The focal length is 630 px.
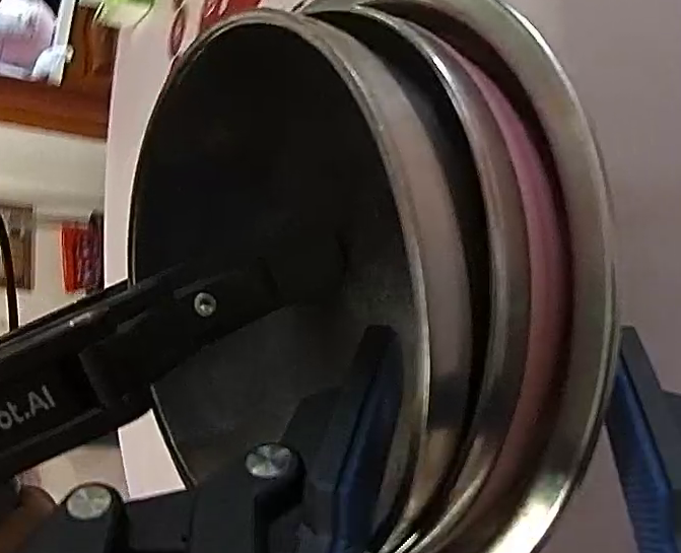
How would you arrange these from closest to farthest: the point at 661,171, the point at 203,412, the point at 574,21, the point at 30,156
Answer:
1. the point at 203,412
2. the point at 661,171
3. the point at 574,21
4. the point at 30,156

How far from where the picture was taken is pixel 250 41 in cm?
12.5

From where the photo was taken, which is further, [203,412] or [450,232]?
[203,412]

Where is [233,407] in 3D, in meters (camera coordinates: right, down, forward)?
(-0.029, 0.034, 0.160)

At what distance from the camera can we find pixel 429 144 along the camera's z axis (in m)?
0.096

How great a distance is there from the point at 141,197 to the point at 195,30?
0.535 metres

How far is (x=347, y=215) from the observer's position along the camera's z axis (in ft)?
0.470

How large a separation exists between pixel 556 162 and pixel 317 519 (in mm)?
69

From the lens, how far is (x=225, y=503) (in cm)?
7.8

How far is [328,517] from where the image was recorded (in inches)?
3.10

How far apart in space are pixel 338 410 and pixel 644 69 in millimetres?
192

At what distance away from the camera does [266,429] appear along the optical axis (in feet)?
0.523

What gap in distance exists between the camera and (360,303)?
146 mm

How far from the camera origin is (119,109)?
878 mm

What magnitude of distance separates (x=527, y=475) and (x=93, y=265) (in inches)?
68.67

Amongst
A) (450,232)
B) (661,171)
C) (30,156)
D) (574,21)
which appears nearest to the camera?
(450,232)

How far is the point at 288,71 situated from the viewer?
131 mm

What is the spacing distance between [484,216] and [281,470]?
0.165 ft

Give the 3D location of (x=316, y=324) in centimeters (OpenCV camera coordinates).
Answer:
(-0.6, 1.2, 15.4)

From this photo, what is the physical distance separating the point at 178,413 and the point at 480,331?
0.093 m

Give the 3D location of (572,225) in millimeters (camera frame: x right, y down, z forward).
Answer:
(38, -8, 98)

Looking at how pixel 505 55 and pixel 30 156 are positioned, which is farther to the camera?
pixel 30 156

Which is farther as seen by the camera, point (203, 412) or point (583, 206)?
point (203, 412)
